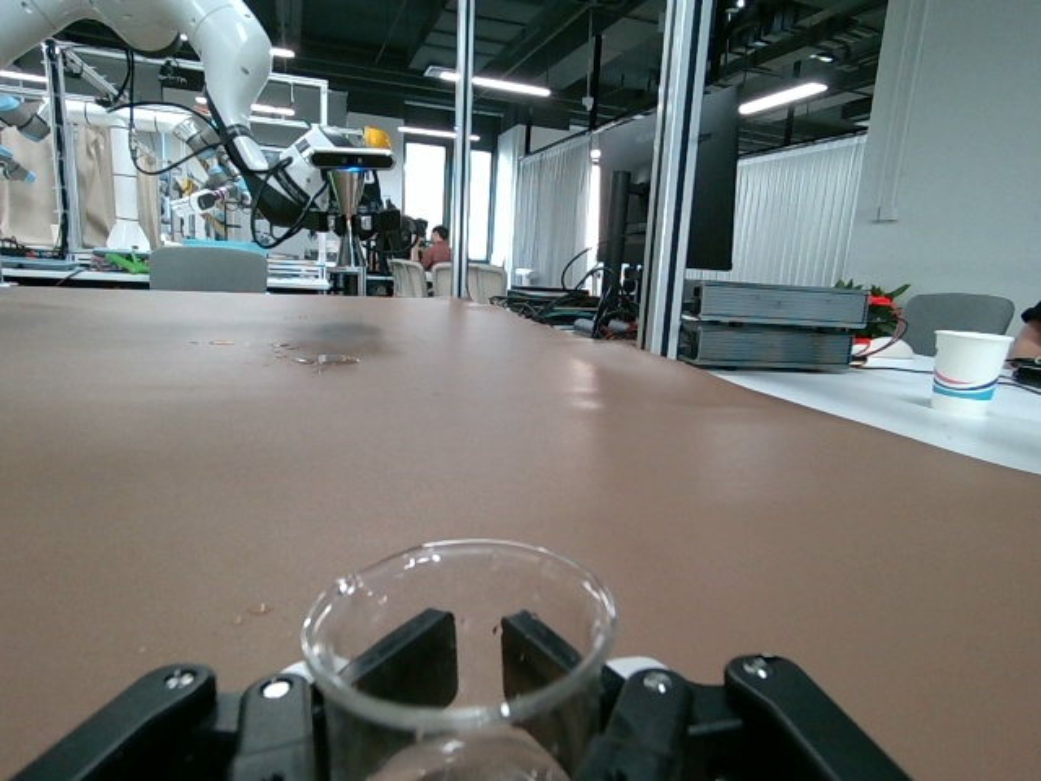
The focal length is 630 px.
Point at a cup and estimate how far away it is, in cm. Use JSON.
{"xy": [457, 654], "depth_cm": 13.4}
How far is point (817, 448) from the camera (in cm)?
45.6
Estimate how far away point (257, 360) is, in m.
0.69
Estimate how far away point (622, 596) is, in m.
0.24
